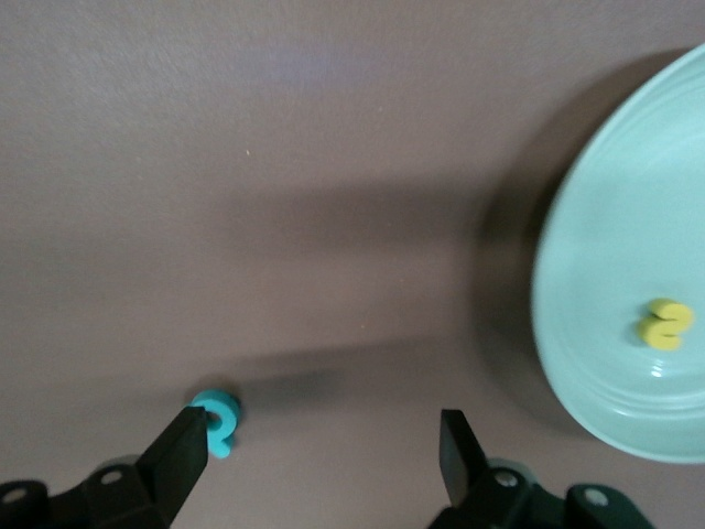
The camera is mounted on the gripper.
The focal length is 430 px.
(1) Quick one: depth of pixel (94,206)?
Options: 9.1 centimeters | 17.9 centimeters | 4.7 centimeters | 2.4 centimeters
Solution: 17.9 centimeters
(2) Compared with pixel (33,195), is pixel (487,373) farther from the camera?
Options: Yes | No
Solution: Yes
(3) In this picture, how far from the camera is pixel (100,434)?
Options: 21.0 centimeters | 10.8 centimeters
Solution: 21.0 centimeters
